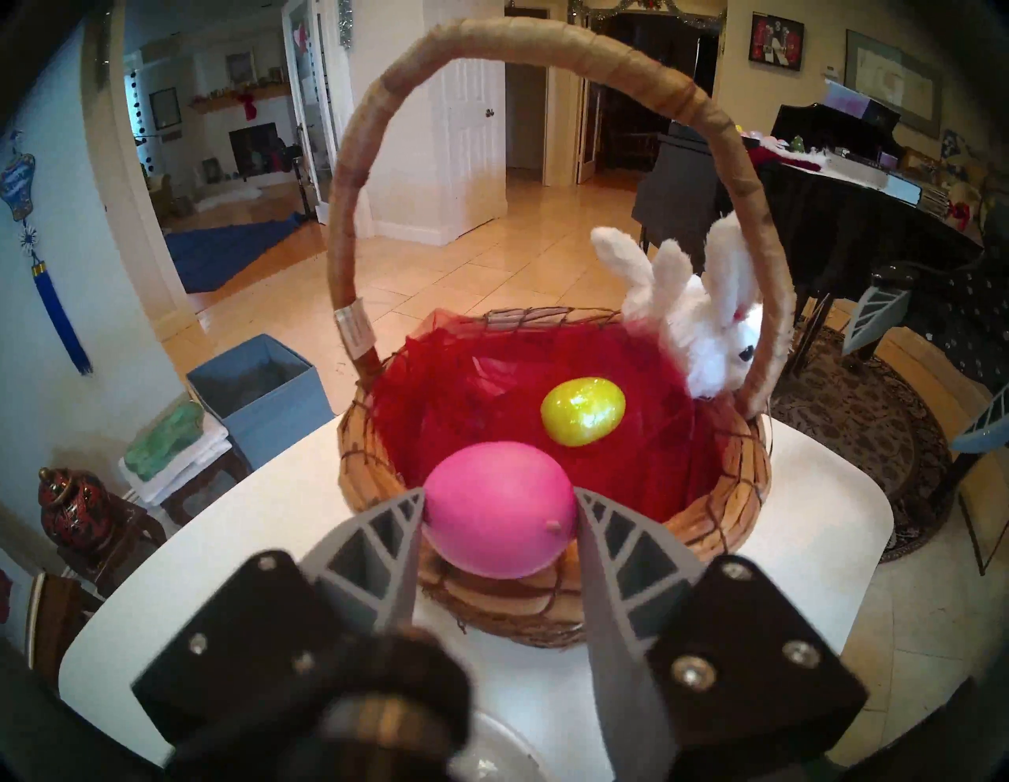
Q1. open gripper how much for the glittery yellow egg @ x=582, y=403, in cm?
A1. 4.4 centimetres

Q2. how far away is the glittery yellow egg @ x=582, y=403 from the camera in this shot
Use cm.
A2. 19.1 centimetres

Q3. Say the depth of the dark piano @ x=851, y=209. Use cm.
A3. 69.6 centimetres

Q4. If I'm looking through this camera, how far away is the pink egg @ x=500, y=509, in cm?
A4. 11.0 centimetres

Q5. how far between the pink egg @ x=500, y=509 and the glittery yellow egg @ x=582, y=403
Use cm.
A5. 9.5 centimetres

